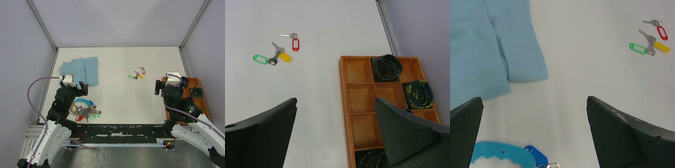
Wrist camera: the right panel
### From the tips of the fingers, how far is it to the curved handle seen at (502, 154)?
[A] 198 mm [B] 366 mm
A

### The gripper must shift which way to line up with the cloth seen at (456, 40), left or right?
[A] right [B] left
B

### Along the gripper's pointing direction, would the cloth seen at (456, 40) lie beyond a 300 mm advance?
[A] Yes [B] No
B

